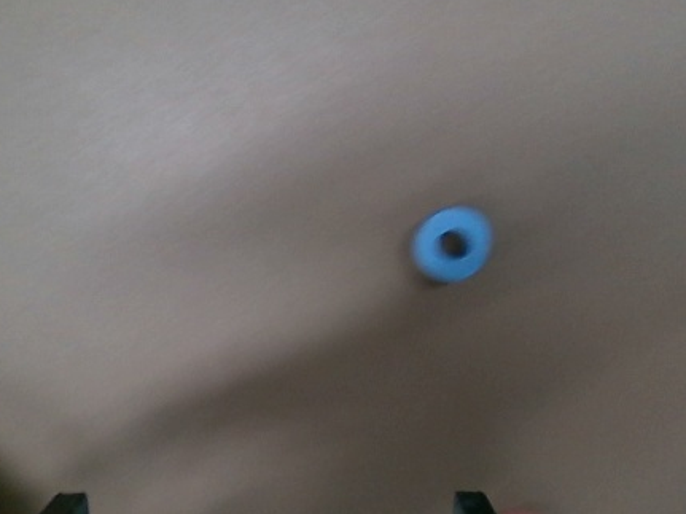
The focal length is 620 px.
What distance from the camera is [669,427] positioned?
238mm

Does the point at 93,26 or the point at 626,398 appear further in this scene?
the point at 626,398

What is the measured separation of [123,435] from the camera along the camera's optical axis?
0.222m

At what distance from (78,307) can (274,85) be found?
0.103 m

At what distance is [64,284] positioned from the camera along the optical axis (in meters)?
0.211

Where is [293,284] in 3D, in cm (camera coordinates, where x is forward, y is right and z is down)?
(21.8, -1.8, 1.0)

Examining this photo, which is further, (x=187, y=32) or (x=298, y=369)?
(x=298, y=369)

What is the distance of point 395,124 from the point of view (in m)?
0.212

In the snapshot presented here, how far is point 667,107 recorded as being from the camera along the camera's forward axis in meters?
0.218

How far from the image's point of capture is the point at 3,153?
203mm

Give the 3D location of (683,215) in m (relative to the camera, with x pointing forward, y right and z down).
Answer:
(0.225, 0.121, -0.015)

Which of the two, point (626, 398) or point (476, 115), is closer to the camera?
point (476, 115)

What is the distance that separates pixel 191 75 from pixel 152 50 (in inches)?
0.60

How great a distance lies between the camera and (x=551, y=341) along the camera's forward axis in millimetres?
229

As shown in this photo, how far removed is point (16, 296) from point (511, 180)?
17.8 cm

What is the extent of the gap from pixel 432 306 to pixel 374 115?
0.070 metres

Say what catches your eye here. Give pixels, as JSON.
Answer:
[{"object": "ring", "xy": [454, 242]}]

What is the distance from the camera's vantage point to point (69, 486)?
8.80 inches
